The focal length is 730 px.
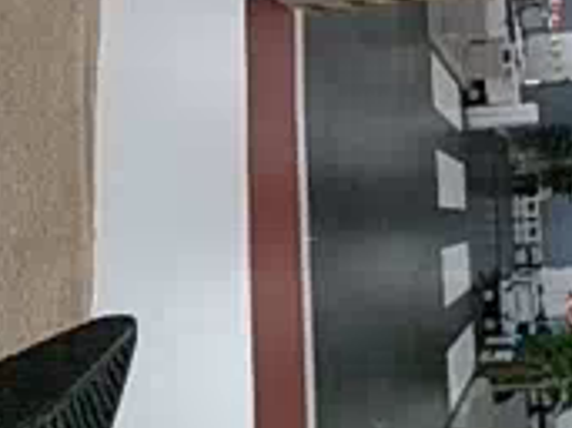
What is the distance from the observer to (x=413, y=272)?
5465 mm

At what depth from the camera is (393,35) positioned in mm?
5190

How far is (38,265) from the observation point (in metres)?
0.42

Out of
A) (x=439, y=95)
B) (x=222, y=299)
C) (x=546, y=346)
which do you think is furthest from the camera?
(x=546, y=346)

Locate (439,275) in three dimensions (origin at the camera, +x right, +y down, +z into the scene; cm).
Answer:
(139.6, 55.9, 649.5)

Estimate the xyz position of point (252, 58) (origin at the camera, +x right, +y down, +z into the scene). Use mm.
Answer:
(-120, -595, 2793)

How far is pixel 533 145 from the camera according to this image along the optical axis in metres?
9.95

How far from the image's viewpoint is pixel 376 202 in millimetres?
4487

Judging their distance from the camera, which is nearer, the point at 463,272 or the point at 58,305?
the point at 58,305

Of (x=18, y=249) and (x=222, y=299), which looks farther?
(x=222, y=299)

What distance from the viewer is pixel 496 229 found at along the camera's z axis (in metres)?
10.39

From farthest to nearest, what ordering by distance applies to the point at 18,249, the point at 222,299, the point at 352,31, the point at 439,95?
the point at 439,95 > the point at 352,31 > the point at 222,299 > the point at 18,249

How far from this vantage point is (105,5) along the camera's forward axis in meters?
0.48

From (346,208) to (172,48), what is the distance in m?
3.39

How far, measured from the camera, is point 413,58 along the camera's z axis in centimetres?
588.9

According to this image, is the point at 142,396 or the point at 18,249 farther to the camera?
the point at 142,396

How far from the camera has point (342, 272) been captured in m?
3.79

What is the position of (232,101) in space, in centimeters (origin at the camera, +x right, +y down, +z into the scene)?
(-4.5, -9.9, 65.0)

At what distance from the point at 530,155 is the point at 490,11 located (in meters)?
2.94

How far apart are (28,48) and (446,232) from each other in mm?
6686

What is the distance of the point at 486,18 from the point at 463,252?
256.3cm

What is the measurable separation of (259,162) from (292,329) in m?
0.74

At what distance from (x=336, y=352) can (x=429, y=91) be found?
3522 mm
